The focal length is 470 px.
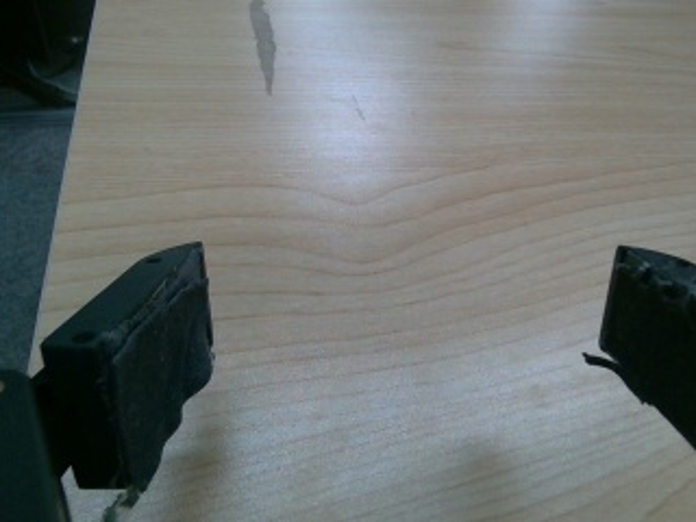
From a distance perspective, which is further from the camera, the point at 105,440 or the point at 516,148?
the point at 516,148

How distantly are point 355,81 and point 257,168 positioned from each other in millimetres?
71

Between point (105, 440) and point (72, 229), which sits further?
point (72, 229)

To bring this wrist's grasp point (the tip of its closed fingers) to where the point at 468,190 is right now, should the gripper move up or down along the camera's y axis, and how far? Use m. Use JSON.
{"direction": "up", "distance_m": 0.033}

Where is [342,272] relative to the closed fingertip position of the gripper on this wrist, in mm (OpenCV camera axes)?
(-14, -4, 27)

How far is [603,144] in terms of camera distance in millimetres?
201

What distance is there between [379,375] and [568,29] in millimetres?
254

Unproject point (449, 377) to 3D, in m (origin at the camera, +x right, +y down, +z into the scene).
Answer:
(0.027, 0.031, 0.123)

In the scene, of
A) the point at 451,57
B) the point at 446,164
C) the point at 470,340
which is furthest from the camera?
the point at 451,57

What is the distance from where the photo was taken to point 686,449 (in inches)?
4.66

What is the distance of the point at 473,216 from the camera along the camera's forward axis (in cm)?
16.3

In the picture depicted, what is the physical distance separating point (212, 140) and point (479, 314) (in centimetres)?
11.0

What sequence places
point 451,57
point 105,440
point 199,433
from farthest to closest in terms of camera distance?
point 451,57
point 199,433
point 105,440

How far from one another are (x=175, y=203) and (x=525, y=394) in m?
0.12

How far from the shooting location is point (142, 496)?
0.10 m

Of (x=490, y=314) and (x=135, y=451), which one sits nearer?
(x=135, y=451)

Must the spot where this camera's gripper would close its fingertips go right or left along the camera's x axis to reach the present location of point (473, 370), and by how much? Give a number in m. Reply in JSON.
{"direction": "right", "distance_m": 0.021}

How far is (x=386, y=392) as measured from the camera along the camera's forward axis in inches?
4.67

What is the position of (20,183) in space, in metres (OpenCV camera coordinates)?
(-0.626, -0.148, 0.911)

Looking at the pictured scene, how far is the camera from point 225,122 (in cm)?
17.7

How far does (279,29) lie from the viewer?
226 millimetres

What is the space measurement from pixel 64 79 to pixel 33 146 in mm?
174

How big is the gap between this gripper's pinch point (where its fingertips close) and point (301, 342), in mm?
30

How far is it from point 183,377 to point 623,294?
0.270 ft

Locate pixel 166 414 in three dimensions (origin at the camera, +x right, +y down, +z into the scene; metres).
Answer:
(-0.030, 0.025, 0.078)

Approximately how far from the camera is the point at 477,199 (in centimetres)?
16.8

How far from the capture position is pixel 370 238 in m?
0.15
